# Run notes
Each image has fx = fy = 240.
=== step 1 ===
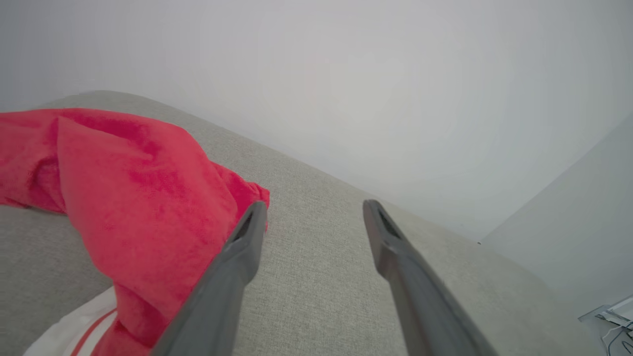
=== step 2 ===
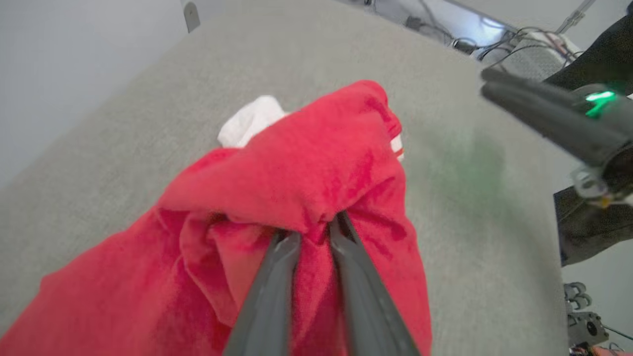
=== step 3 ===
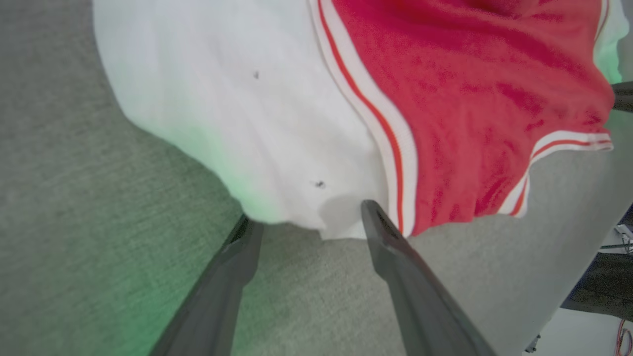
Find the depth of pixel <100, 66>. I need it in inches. 3.7 inches
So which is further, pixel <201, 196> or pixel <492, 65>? pixel <492, 65>
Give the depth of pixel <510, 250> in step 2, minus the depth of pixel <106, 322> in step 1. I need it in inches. 3.3 inches
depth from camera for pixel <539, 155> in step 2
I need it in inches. 12.6 inches
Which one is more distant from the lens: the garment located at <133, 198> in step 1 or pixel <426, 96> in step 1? pixel <426, 96> in step 1
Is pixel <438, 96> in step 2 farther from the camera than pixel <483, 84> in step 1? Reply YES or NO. NO
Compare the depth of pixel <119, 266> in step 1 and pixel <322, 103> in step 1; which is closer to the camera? pixel <119, 266> in step 1
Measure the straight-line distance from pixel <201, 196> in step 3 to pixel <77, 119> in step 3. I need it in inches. 2.2 inches
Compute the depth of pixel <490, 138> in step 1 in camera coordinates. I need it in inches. 23.0 inches
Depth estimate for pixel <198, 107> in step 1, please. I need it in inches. 21.3 inches
